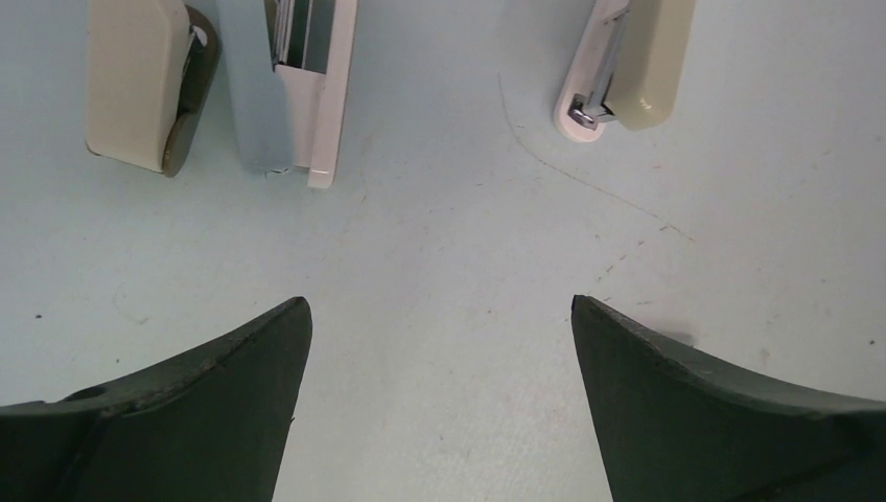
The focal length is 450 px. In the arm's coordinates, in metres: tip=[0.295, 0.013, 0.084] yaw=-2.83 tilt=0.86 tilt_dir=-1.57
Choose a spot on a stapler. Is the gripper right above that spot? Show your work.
Stapler: pixel (623, 77)
Going straight down, the gripper lands at: (390, 277)
Error right in the image: about 0.096 m
Error up in the image: about 0.091 m
Image right, in the arm's axes = (cos(yaw), sin(yaw)) = (cos(-2.83), sin(-2.83)) = (-0.952, -0.307)
Image up, in the arm's axes = (-sin(yaw), cos(yaw)) = (0.307, -0.952)
Move = error right * image right + error up * image up = 0.096 * (-0.952, -0.307) + 0.091 * (0.307, -0.952) = (-0.063, -0.116) m
Target = tip + move = (0.295, 0.013) + (-0.063, -0.116) = (0.232, -0.103) m
Length of the move = sqrt((-0.063)^2 + (-0.116)^2) = 0.132 m
Lined up (within 0.02 m)? 0.132 >= 0.02, so no
